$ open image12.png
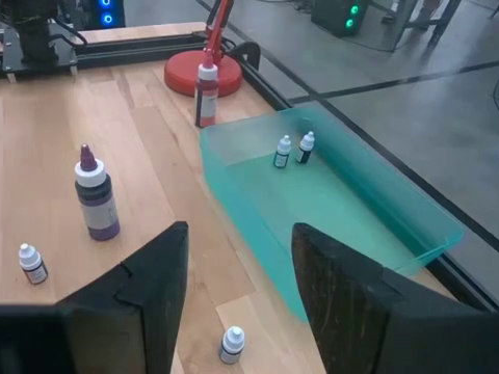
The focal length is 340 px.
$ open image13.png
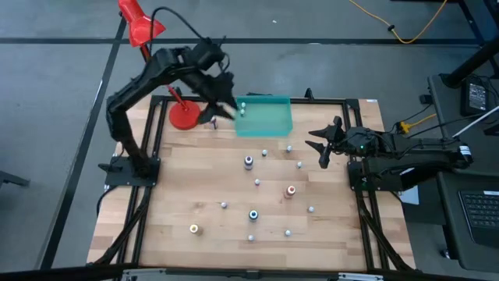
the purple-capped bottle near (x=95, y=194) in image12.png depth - 33 centimetres
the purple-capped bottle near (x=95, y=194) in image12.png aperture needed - 3 centimetres
